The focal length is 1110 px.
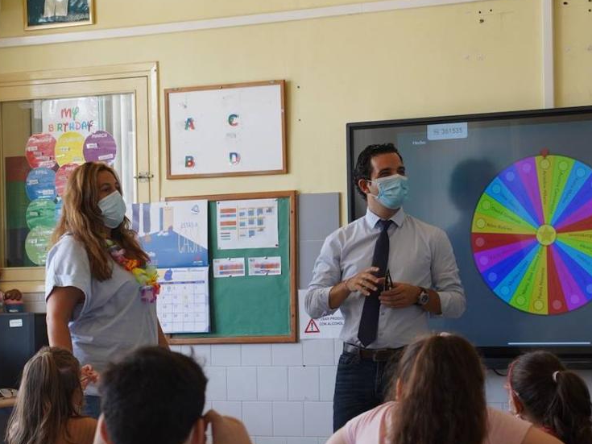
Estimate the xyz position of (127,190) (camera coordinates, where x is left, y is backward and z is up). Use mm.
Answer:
(882, -5823, 164)

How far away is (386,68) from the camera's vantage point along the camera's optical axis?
5.39 meters

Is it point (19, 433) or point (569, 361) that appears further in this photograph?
point (569, 361)

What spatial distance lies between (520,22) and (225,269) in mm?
1860

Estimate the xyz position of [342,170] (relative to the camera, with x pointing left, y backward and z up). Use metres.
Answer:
(-0.23, -5.42, 0.25)

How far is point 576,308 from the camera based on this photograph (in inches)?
194

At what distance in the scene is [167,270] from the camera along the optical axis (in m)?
5.66

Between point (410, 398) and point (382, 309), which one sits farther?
point (382, 309)

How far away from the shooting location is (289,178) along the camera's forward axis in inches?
217

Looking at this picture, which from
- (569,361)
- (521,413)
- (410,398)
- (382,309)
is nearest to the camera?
(410,398)

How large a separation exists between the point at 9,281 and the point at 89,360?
2398 mm

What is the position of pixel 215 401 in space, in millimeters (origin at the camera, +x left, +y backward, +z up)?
(410, -5637, -914)

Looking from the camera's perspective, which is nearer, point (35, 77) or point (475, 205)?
point (475, 205)

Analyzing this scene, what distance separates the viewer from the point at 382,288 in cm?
406

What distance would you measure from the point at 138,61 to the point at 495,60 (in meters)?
1.86

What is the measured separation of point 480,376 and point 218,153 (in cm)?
324

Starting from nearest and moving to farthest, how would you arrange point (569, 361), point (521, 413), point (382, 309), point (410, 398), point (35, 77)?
point (410, 398) → point (521, 413) → point (382, 309) → point (569, 361) → point (35, 77)

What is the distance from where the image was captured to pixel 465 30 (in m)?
5.26

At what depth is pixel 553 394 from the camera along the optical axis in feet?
10.1

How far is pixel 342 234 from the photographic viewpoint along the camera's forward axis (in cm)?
440

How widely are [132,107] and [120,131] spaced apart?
143mm

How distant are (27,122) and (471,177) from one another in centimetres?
249

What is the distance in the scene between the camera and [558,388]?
120 inches
